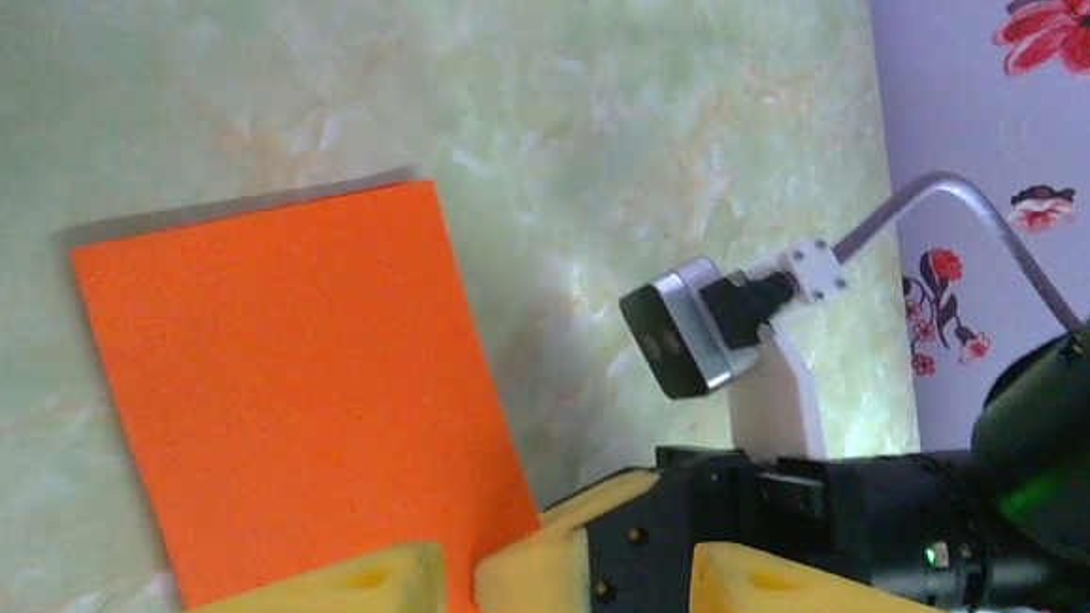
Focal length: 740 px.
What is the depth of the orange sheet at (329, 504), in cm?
21.4
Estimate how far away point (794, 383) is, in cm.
22.3
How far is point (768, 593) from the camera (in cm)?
7.6
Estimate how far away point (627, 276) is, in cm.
31.1
